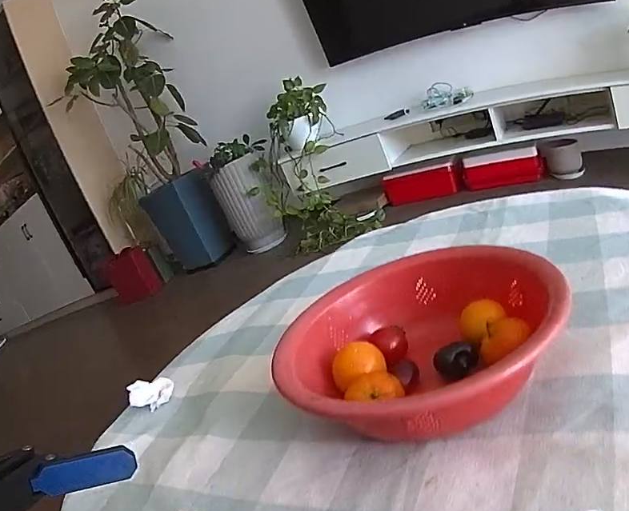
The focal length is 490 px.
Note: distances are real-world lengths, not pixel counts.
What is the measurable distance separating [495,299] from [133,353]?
211.6 centimetres

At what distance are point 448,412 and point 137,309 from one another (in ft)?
9.19

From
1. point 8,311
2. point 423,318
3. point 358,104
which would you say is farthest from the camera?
point 8,311

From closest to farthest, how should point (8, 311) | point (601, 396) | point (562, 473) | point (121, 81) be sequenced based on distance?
1. point (562, 473)
2. point (601, 396)
3. point (121, 81)
4. point (8, 311)

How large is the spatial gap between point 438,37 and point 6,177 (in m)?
3.32

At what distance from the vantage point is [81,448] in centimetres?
160.5

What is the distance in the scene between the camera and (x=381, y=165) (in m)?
2.19

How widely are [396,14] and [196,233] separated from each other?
5.040 ft

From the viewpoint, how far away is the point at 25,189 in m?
3.40

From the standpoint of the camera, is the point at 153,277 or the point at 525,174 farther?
the point at 153,277

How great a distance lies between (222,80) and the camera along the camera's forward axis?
2599 millimetres

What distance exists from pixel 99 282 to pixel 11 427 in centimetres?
138.8

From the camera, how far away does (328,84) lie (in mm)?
2408

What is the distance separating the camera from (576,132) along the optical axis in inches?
69.21

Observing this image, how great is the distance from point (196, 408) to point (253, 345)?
0.304ft

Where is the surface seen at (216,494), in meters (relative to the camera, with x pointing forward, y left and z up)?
(0.309, 0.073, -0.162)

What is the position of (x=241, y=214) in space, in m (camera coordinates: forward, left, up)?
(2.537, 0.379, 0.220)

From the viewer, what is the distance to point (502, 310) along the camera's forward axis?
321mm

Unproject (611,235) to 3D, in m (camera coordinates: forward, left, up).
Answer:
(0.413, -0.281, 0.034)

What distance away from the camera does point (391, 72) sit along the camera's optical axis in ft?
7.44

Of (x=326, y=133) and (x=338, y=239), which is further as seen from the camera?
(x=326, y=133)

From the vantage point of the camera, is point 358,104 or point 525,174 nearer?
point 525,174

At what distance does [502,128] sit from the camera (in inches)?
78.84
